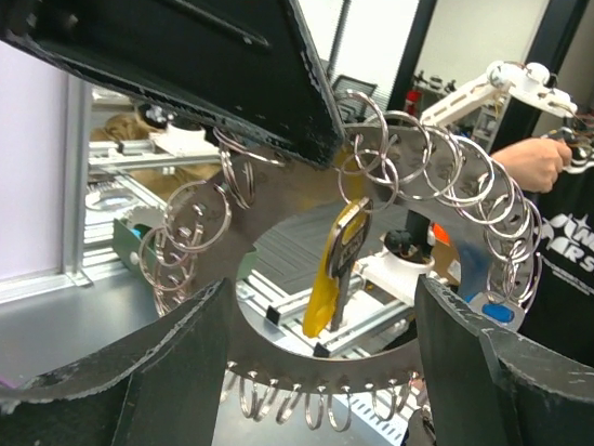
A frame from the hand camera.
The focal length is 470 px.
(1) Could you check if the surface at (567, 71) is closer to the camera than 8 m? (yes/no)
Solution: yes
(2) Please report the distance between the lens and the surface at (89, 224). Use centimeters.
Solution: 95.5 cm or so.
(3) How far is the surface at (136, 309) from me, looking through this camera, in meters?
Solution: About 0.766 m.
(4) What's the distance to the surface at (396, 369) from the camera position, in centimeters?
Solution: Approximately 19.5 cm.
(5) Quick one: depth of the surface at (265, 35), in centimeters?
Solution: About 11.7 cm from the camera.
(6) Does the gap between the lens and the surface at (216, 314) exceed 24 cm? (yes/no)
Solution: no
